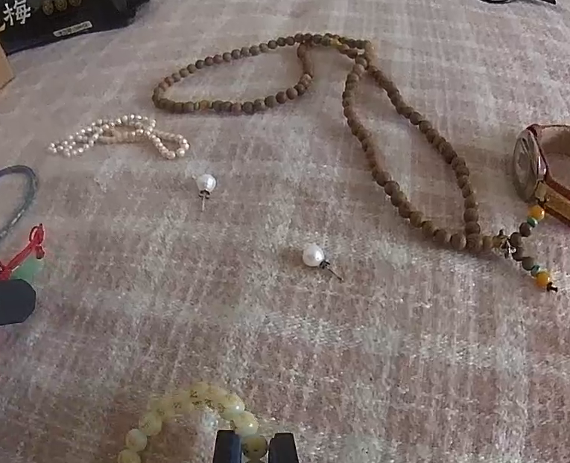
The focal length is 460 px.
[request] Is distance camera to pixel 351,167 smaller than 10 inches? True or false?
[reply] True
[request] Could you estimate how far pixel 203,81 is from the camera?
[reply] ~11.2 inches
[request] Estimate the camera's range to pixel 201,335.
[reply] ~6.4 inches
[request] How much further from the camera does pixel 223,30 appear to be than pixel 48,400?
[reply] ~7.4 inches
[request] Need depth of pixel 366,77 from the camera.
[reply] ~10.2 inches
